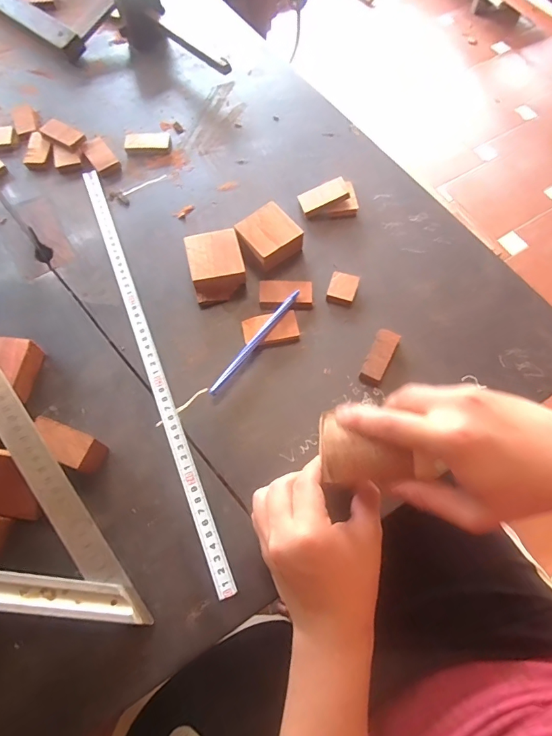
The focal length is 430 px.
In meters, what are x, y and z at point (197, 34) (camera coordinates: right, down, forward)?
(-0.118, -0.498, 0.648)

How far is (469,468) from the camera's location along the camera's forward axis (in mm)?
268

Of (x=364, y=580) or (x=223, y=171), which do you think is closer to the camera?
(x=364, y=580)

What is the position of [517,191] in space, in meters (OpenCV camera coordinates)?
(0.928, -0.677, 1.669)

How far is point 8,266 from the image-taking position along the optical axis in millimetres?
479

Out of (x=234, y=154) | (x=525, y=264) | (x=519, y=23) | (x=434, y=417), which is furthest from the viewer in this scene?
(x=519, y=23)

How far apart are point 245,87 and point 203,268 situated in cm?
33.0

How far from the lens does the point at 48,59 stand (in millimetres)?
623

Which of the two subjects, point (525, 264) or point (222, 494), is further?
point (525, 264)

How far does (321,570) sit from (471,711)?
20.4 cm

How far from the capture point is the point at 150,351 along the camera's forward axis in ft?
1.42

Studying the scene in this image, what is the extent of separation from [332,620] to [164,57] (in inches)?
28.96

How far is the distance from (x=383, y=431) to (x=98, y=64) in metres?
0.67

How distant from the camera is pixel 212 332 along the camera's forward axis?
1.459 ft

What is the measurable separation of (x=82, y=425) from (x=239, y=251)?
22.9 cm

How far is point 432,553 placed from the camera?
0.45 m

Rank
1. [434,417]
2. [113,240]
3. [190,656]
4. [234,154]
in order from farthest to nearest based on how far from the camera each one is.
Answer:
1. [234,154]
2. [113,240]
3. [190,656]
4. [434,417]

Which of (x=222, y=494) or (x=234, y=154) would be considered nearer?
(x=222, y=494)

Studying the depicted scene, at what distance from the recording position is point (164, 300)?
17.97 inches

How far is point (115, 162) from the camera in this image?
53.4cm

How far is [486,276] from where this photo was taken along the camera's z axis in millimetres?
467

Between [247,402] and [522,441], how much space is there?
23.1 centimetres

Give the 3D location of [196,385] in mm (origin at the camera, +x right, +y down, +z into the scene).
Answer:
(-77, 17, 421)
